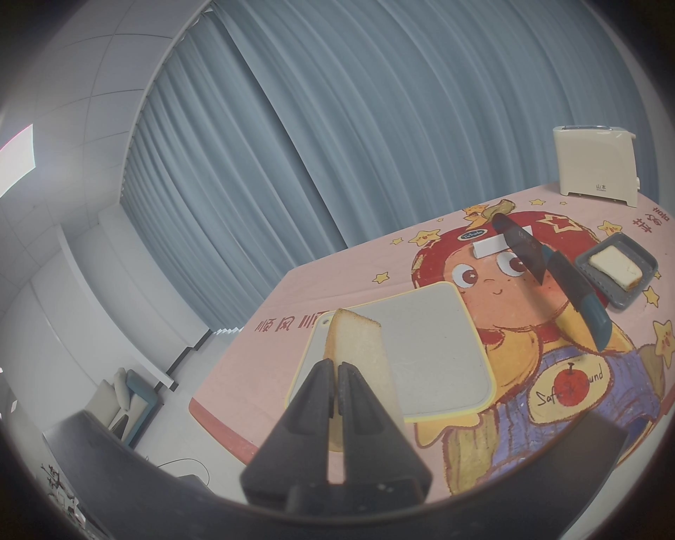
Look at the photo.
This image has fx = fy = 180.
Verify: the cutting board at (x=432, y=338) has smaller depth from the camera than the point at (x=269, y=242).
Yes.
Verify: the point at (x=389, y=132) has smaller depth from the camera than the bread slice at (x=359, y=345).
No.
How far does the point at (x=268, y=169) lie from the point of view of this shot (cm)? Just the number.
99.9
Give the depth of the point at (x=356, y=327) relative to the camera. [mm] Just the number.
108
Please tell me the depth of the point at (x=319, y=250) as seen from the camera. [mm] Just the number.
1231
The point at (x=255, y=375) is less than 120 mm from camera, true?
No.
